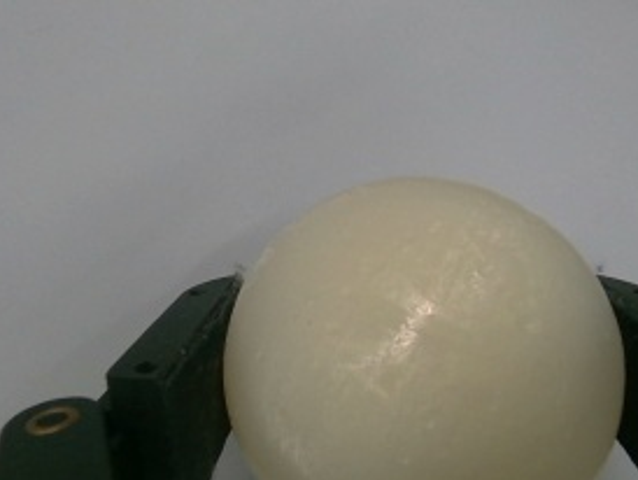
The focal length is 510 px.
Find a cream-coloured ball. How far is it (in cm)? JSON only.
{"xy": [424, 369], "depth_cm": 7.0}
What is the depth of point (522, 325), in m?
0.072
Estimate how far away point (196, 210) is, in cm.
13.7
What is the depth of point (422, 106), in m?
0.153
